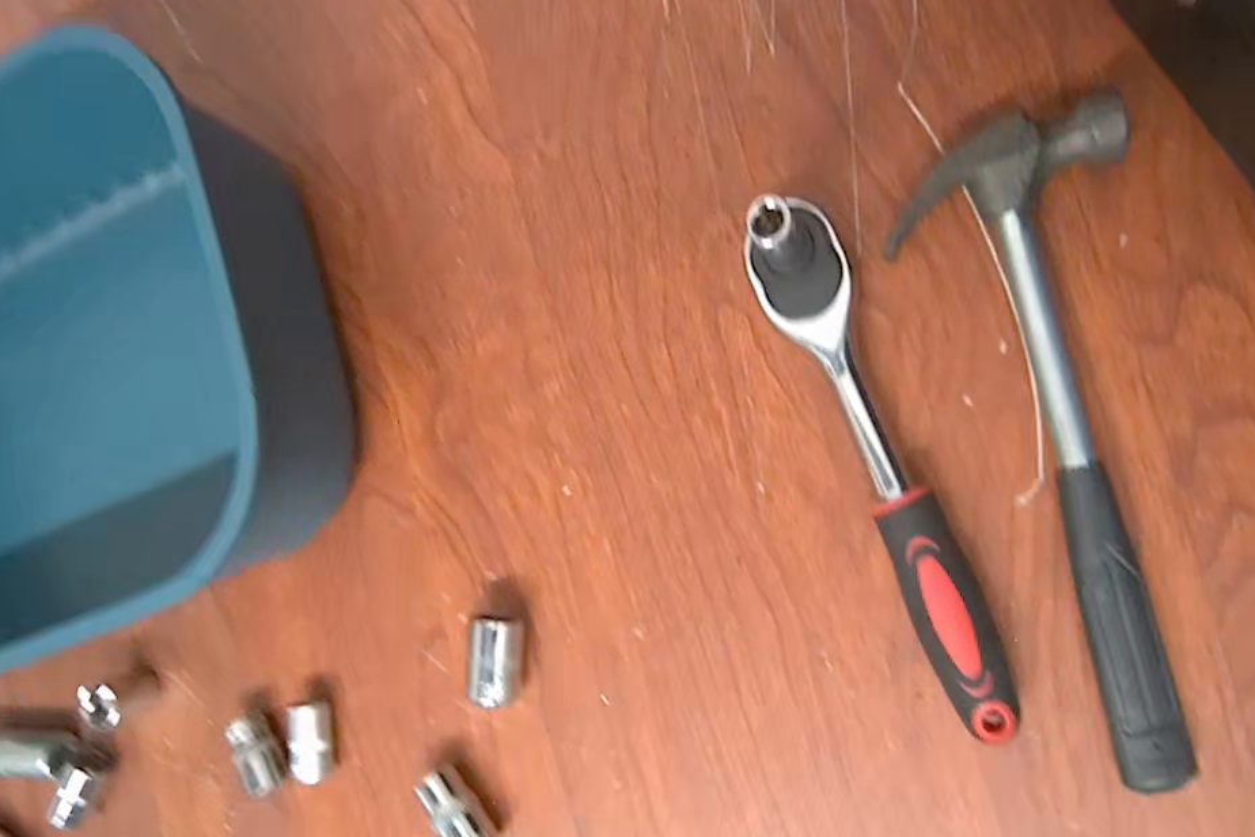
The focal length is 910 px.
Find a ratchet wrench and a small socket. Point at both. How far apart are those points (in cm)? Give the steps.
Ratchet wrench: pixel (792, 253), depth ≈ 24.5 cm
Small socket: pixel (458, 813), depth ≈ 29.6 cm
Difference across the image ≈ 18.6 cm
Depth difference = 29.6 − 24.5 = 5.1 cm
Total distance = √(difference across the image² + depth difference²) = √(18.6² + 5.1²) = 19.3 cm
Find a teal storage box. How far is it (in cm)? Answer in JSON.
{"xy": [14, 405], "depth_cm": 35.9}
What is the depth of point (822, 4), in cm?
26.2
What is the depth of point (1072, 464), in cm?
23.5
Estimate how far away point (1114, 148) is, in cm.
22.4
